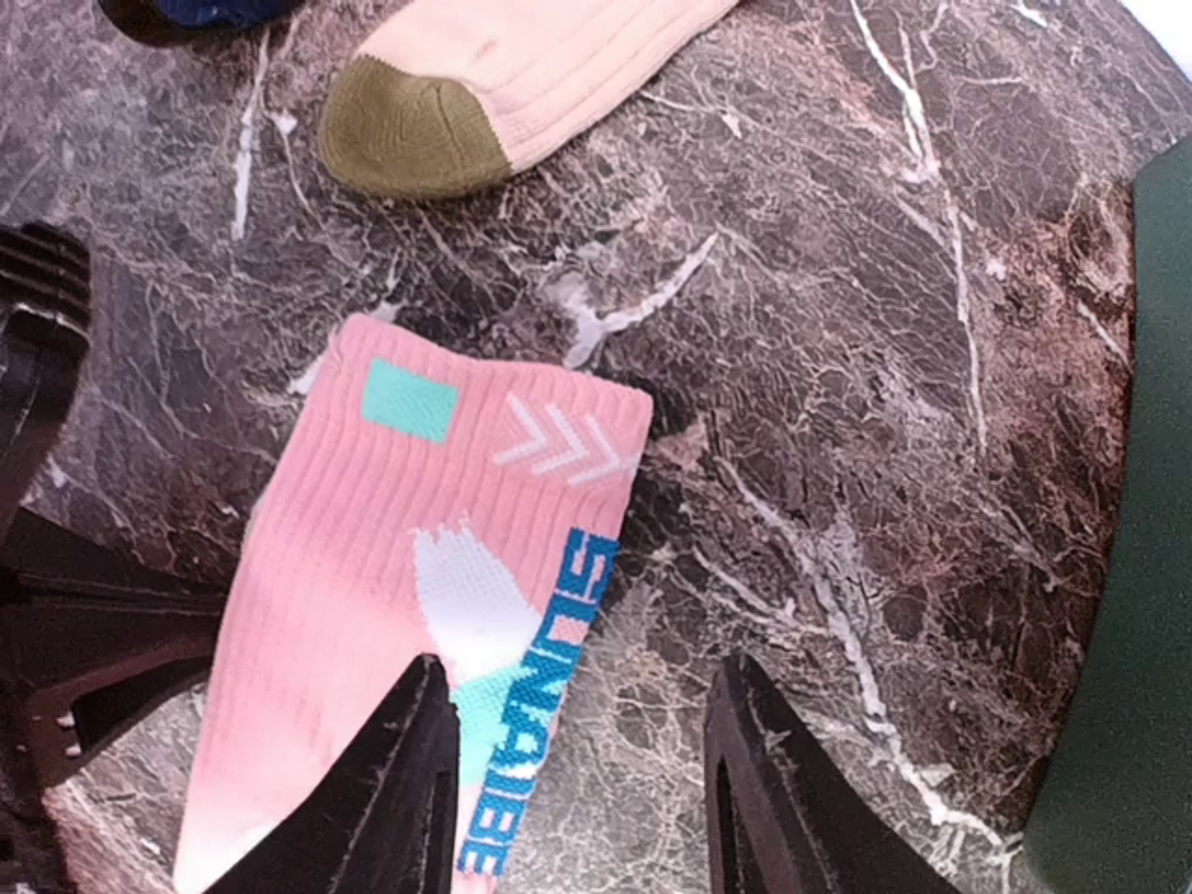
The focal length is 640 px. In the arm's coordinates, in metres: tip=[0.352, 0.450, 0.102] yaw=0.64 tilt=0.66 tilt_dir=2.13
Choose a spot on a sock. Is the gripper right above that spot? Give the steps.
Sock: pixel (440, 511)
Spot straight below the gripper: (569, 597)
Gap right in the image ≈ -0.029 m
Gap up in the image ≈ 0.019 m
Image right, in the arm's axes = (cos(yaw), sin(yaw)) = (cos(0.64), sin(0.64)) = (0.802, 0.597)
Image up, in the arm's axes = (-sin(yaw), cos(yaw)) = (-0.597, 0.802)
Move = gap right × image right + gap up × image up = -0.029 × (0.802, 0.597) + 0.019 × (-0.597, 0.802) = (-0.035, -0.002) m
Goal = tip + move = (0.352, 0.450) + (-0.035, -0.002) = (0.317, 0.448) m
Length of the move = √((-0.035)² + (-0.002)²) = 0.035 m
Lined up (within 0.02 m)? 0.035 ≥ 0.02, so no
